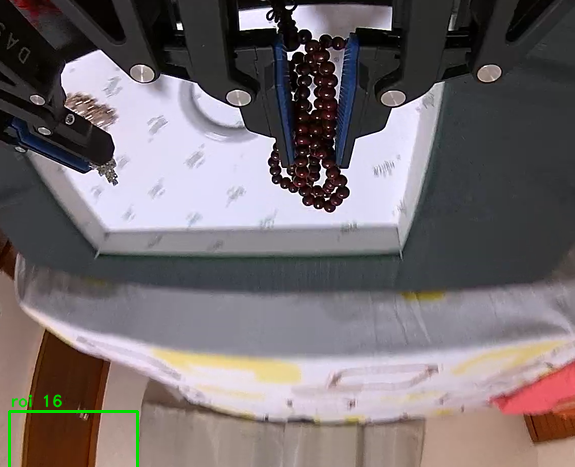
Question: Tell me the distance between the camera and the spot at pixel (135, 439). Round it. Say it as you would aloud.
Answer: One hundred fifty centimetres.

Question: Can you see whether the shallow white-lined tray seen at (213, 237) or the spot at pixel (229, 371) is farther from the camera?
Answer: The spot at pixel (229, 371).

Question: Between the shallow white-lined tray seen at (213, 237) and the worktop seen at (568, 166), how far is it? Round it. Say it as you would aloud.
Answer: Thirty-five centimetres.

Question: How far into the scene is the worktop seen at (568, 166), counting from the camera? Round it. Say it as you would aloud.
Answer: Nineteen centimetres.

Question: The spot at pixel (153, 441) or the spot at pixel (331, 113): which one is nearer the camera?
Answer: The spot at pixel (331, 113).

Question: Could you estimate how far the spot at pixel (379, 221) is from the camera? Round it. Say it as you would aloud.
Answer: Twenty-eight centimetres.

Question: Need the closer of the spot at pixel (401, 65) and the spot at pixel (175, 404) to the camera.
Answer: The spot at pixel (401, 65).

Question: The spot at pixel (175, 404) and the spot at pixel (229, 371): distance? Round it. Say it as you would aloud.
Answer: One hundred forty-nine centimetres.

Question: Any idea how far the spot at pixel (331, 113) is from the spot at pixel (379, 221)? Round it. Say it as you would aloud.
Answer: Nineteen centimetres.

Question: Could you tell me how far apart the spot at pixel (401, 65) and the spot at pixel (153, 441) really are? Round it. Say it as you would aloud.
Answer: Two hundred eight centimetres.

